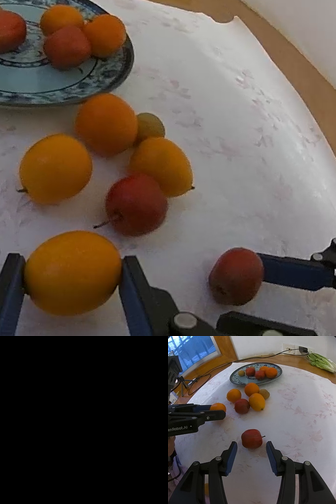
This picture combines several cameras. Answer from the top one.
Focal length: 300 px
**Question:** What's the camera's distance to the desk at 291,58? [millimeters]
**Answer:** 548 mm

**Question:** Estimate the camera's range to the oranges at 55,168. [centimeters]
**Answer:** 12.8 cm

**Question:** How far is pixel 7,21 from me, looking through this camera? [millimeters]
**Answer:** 164 mm

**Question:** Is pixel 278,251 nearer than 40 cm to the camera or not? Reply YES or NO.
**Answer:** YES

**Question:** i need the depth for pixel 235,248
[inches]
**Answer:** 6.6 in

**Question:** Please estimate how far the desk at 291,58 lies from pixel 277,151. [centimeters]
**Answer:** 36.1 cm

